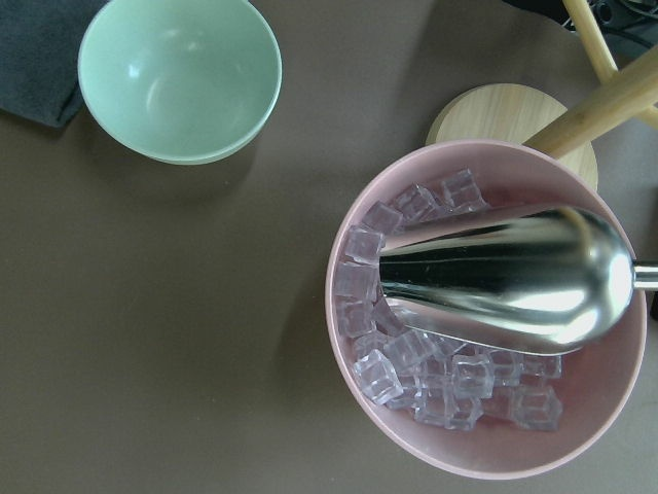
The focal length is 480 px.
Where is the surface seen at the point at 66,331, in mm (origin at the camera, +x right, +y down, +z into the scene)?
(-188, 62, 339)

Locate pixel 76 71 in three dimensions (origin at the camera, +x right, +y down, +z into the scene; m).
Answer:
(-0.193, -0.132, 0.361)

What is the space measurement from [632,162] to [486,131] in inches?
5.55

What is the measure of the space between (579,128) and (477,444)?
207 mm

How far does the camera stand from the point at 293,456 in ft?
1.127

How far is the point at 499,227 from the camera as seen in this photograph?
287 millimetres

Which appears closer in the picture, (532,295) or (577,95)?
(532,295)

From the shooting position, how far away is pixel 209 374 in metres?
0.346

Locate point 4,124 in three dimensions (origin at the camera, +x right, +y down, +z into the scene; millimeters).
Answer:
(-247, -92, 358)

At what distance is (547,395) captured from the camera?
0.307 m

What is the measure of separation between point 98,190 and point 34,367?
13.4 cm

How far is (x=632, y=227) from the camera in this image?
0.409 metres

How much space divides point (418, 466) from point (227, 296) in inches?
7.49

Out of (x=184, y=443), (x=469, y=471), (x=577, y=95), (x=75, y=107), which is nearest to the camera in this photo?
(x=469, y=471)

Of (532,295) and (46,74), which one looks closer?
(532,295)

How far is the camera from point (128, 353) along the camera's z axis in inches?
13.45

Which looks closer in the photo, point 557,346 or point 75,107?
point 557,346

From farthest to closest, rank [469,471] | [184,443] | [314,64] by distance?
[314,64] → [184,443] → [469,471]

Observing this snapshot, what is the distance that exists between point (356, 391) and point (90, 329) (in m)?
0.203

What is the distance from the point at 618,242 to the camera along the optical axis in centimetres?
27.6

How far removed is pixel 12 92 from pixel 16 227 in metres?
0.103

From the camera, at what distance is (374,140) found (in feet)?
1.288

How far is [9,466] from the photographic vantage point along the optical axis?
1.049ft
